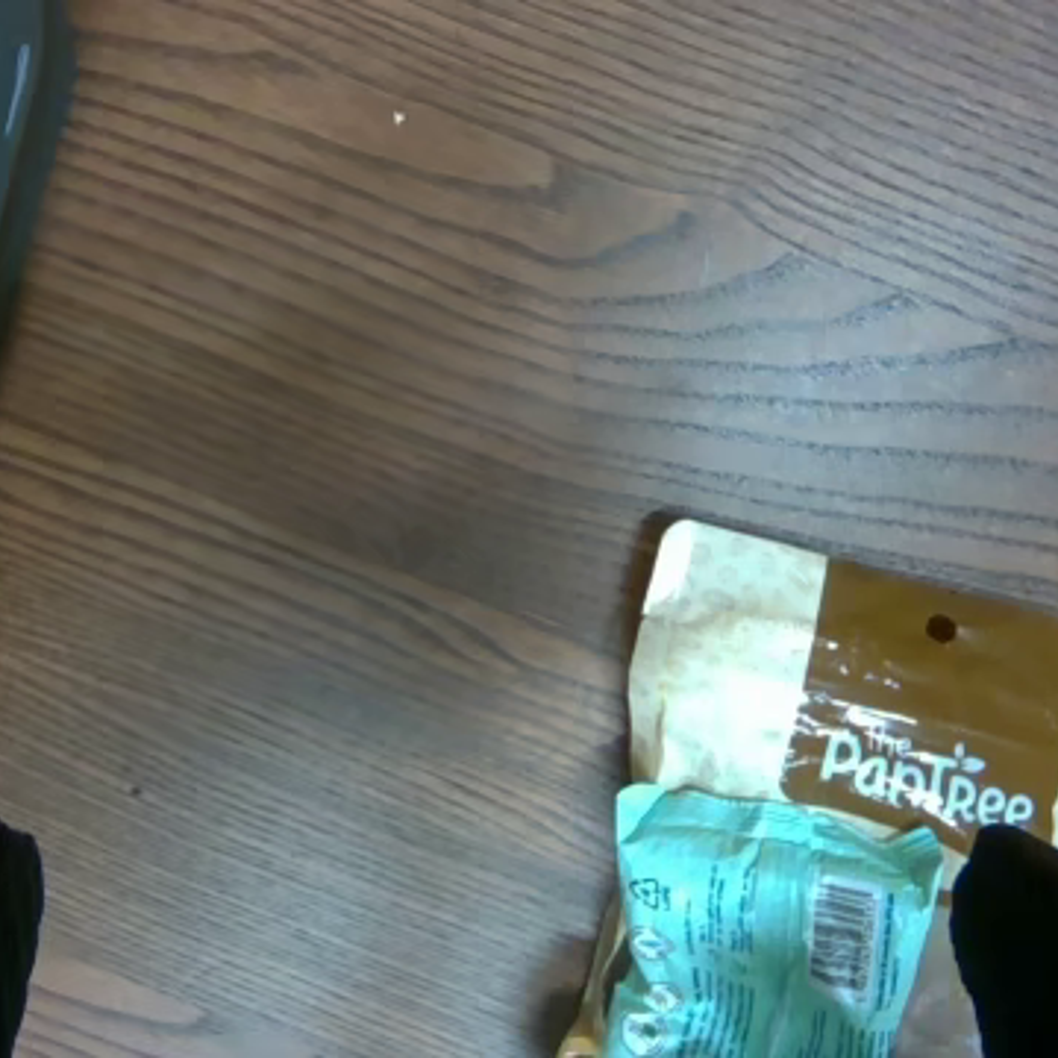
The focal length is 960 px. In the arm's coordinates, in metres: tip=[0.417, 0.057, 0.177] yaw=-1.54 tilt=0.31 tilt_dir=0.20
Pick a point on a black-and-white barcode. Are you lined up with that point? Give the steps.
Black-and-white barcode: pixel (847, 900)
Going straight down, the gripper lands at: (514, 553)
Gap right in the picture ≈ 0.084 m
Gap up in the picture ≈ -0.076 m
Picture right, in the arm's axes = (cos(yaw), sin(yaw)) = (cos(-1.54), sin(-1.54)) = (0.031, -1.000)
Picture up, in the arm's axes = (-sin(yaw), cos(yaw)) = (1.000, 0.031)
Move = gap right × picture right + gap up × picture up = 0.084 × (0.031, -1.000) + (-0.076) × (1.000, 0.031) = (-0.073, -0.086) m
Goal = tip + move = (0.417, 0.057) + (-0.073, -0.086) = (0.344, -0.029) m
Length of the move = √((-0.073)² + (-0.086)²) = 0.113 m
Lined up (within 0.02 m)? 0.113 ≥ 0.02, so no
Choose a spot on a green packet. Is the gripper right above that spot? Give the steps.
Green packet: pixel (777, 906)
Going straight down, the gripper lands at: (514, 553)
Gap right in the picture ≈ 0.067 m
Gap up in the picture ≈ -0.079 m
Picture right, in the arm's axes = (cos(yaw), sin(yaw)) = (cos(-1.54), sin(-1.54)) = (0.031, -1.000)
Picture up, in the arm's axes = (-sin(yaw), cos(yaw)) = (1.000, 0.031)
Move = gap right × picture right + gap up × picture up = 0.067 × (0.031, -1.000) + (-0.079) × (1.000, 0.031) = (-0.077, -0.069) m
Goal = tip + move = (0.417, 0.057) + (-0.077, -0.069) = (0.340, -0.012) m
Length of the move = √((-0.077)² + (-0.069)²) = 0.103 m
Lined up (within 0.02 m)? 0.103 ≥ 0.02, so no
